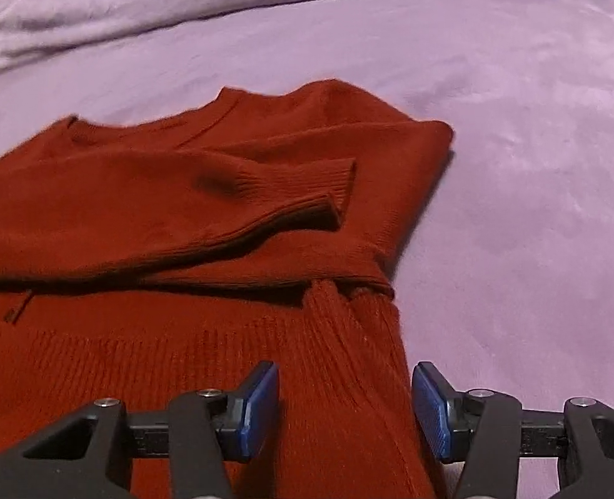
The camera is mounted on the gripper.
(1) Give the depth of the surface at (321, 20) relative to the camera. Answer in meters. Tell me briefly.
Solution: Close to 0.557 m.
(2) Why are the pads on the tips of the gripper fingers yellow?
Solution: The pads on the gripper fingers are blue, not yellow.
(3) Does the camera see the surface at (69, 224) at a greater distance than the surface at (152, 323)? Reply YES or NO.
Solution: YES
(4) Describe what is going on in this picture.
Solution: A rust-red knitted garment lies partly folded on a soft, pale purple surface, with a sleeve laid across it. Two dark gripper fingers with blue pads reach in from the bottom of the frame.
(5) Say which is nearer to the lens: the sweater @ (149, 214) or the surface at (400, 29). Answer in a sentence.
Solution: The sweater @ (149, 214) is closer.
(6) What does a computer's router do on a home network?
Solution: A router passes data between the devices on the home network and the internet.
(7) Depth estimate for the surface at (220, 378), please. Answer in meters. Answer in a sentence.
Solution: The depth is 0.189 m.
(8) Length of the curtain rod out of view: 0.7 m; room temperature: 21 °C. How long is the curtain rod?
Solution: The curtain rod is 0.7 m long.
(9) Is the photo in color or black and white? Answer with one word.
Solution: Color
